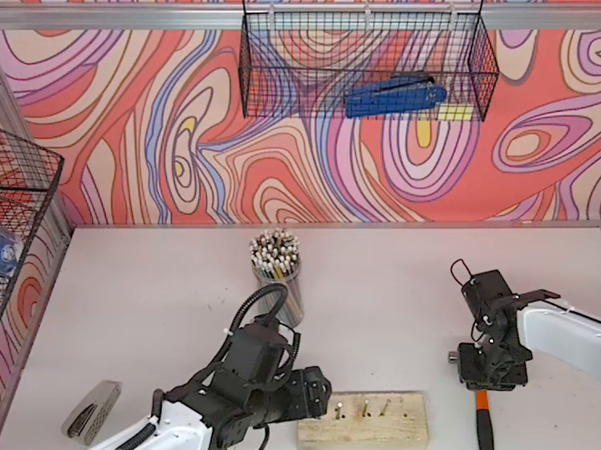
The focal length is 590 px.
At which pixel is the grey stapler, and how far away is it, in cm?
(87, 415), 92.6 cm
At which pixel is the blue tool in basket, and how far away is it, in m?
(422, 92), 0.879 m
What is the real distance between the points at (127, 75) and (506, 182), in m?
0.747
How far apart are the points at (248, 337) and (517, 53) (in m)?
0.689
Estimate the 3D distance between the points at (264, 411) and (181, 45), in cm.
62.4
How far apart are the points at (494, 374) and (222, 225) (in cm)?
66.1
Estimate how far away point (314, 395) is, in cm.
78.5
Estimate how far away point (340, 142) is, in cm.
111.7
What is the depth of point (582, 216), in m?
1.278
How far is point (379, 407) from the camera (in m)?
0.919
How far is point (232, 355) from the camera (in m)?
0.680
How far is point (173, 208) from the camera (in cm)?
123.3
